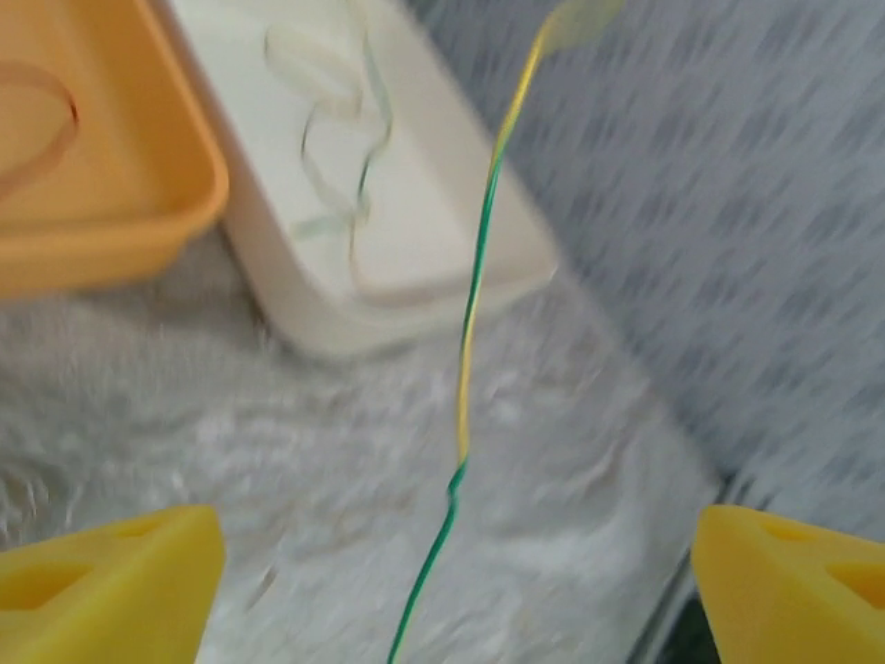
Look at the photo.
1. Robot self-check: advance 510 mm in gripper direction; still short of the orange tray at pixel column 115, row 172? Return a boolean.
False
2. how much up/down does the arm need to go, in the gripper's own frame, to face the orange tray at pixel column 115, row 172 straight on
Up by 16 mm.
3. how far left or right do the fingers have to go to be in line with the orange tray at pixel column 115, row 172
Left by 218 mm.
